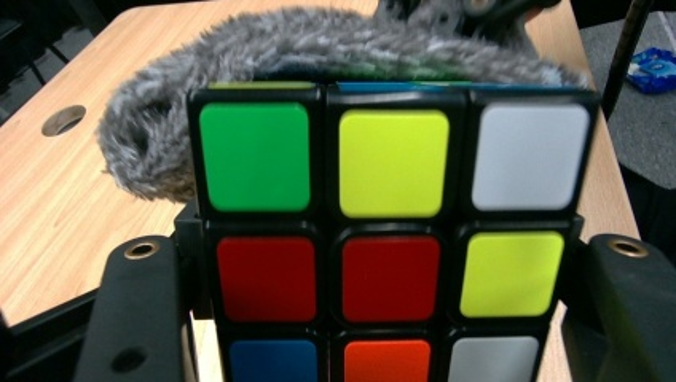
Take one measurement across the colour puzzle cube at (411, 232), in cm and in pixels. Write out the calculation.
Actual size ≈ 7.5 cm
Edge pixels: (203, 232), (576, 232)
Apparent size = 576 − 203 = 373 px
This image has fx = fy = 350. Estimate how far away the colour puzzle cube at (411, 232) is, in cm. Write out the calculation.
Distance = focal length × actual size / apparent size = 350 × 7.5 / 373 = 7.0 cm
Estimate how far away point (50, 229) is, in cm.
28.1
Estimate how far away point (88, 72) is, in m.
0.43
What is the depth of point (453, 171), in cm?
6.4
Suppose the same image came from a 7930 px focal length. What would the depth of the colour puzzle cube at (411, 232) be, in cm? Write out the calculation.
Distance = focal length × actual size / apparent size = 7930 × 7.5 / 373 = 159.5 cm
